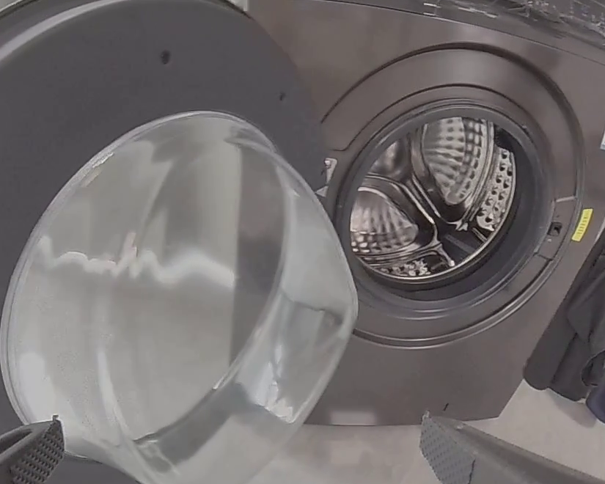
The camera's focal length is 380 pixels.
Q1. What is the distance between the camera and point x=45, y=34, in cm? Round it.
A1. Estimated at 13 cm.

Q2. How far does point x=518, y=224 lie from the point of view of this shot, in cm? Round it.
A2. I'd estimate 57 cm.

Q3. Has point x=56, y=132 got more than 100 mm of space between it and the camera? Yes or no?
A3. yes

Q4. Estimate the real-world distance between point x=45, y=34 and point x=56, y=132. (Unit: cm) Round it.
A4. I'd say 5 cm.

